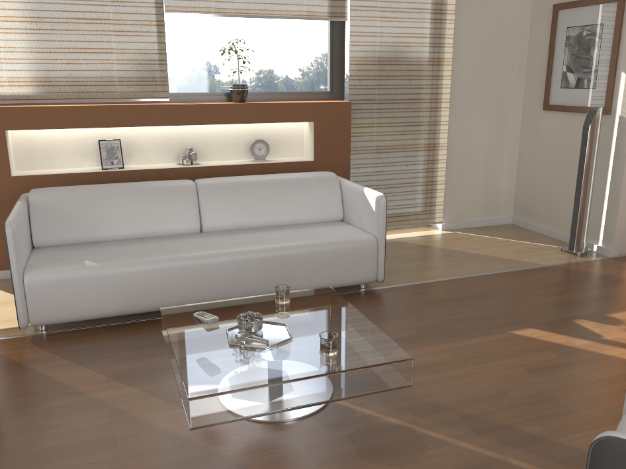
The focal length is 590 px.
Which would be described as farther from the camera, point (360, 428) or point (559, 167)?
point (559, 167)

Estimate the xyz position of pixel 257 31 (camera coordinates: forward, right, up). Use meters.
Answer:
(4.76, -0.45, 1.64)

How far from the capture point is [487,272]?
4.34 m

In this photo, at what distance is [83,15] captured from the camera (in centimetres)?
407

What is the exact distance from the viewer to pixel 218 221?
402 centimetres

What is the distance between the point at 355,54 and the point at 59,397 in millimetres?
3443

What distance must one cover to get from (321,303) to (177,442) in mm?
972

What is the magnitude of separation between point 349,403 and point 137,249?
67.2 inches

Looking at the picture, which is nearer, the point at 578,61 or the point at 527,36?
the point at 578,61

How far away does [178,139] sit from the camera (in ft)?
15.3

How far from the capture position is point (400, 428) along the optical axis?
2401 millimetres

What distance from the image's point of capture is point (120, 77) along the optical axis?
4246 mm

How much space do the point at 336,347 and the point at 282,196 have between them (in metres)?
1.97

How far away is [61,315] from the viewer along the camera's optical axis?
3253 millimetres

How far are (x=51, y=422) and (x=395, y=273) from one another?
2.57m

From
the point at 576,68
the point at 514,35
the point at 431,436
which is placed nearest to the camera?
the point at 431,436

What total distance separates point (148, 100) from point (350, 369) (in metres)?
2.91

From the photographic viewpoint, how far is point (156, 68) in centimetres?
432

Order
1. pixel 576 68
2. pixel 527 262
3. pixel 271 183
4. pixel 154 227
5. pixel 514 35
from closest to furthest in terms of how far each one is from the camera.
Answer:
pixel 154 227
pixel 271 183
pixel 527 262
pixel 576 68
pixel 514 35

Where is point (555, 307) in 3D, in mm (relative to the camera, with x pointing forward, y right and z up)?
(3673, 1518, -456)

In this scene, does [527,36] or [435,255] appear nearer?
[435,255]

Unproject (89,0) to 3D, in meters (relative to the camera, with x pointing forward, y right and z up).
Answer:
(4.06, -1.54, 1.62)

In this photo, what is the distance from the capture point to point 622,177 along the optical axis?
179 inches
